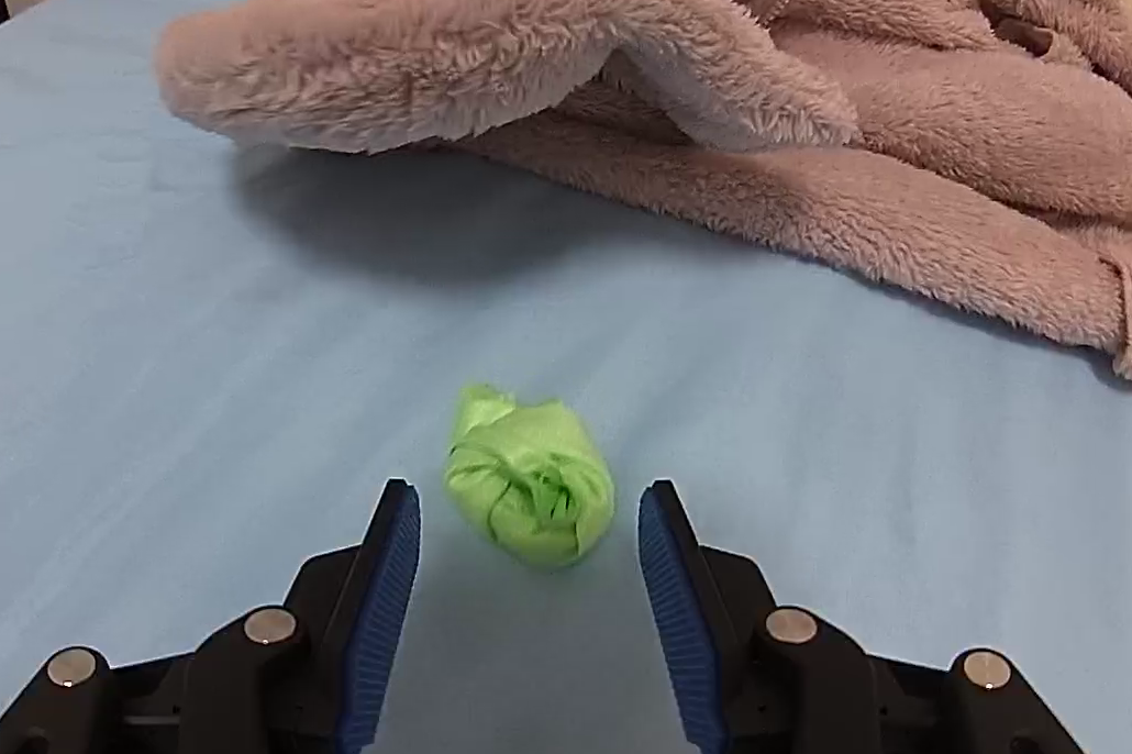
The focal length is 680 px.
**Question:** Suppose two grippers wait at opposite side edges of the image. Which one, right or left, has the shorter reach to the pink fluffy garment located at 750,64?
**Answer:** right

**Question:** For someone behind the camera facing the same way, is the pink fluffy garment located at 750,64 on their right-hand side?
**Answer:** yes

